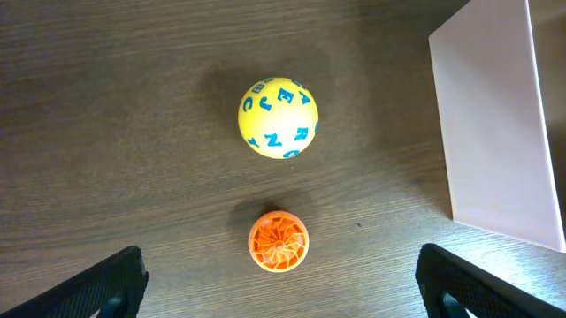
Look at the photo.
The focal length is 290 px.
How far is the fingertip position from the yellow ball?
about 134 millimeters
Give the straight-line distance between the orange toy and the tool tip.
about 149 millimeters
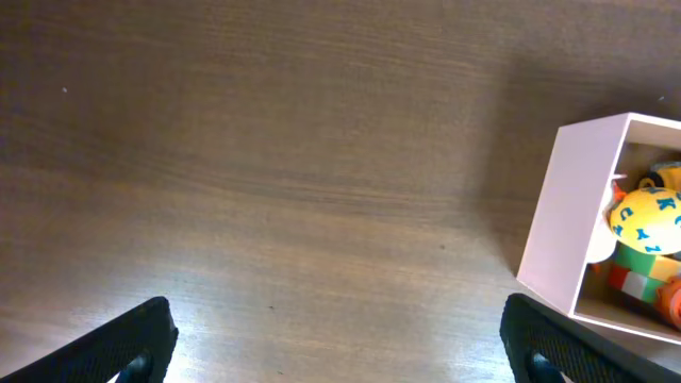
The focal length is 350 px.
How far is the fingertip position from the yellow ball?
about 360 millimeters
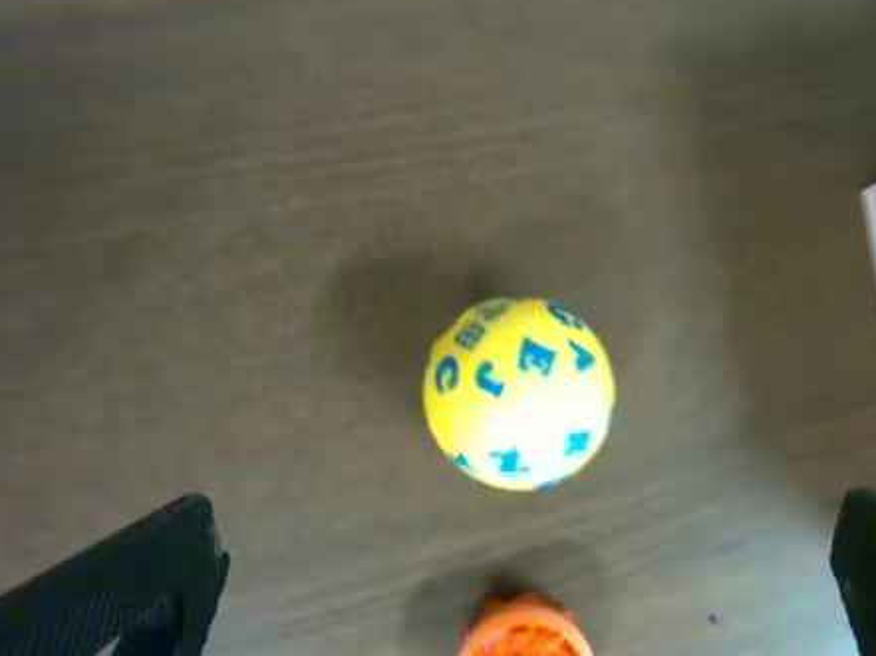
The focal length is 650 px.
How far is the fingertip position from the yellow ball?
about 103 millimeters
